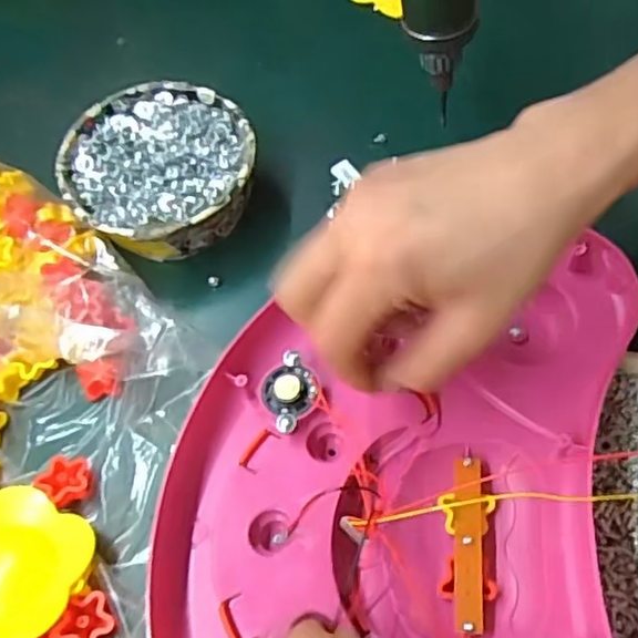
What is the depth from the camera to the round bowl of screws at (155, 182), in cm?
44.1
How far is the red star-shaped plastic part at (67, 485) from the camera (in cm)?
36.4
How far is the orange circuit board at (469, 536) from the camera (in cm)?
32.5
